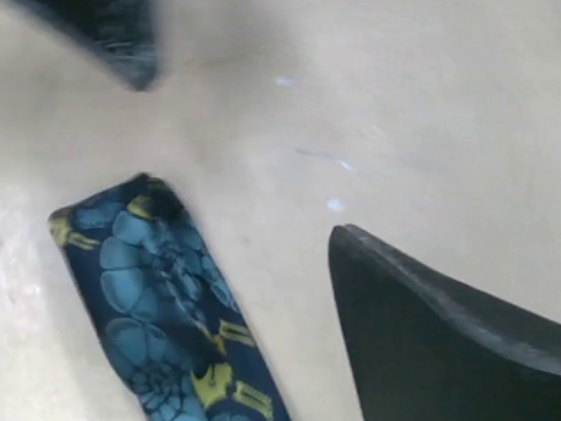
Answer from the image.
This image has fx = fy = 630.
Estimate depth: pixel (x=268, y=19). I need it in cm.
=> About 33.5 centimeters.
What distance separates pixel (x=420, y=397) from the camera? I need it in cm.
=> About 10.6 centimeters.
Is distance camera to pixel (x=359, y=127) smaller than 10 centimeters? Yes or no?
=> No.
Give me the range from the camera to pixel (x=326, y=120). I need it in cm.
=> About 32.1 centimeters.
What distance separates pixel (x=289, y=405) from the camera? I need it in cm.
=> About 28.7 centimeters.
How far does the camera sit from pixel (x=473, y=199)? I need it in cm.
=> About 31.3 centimeters.
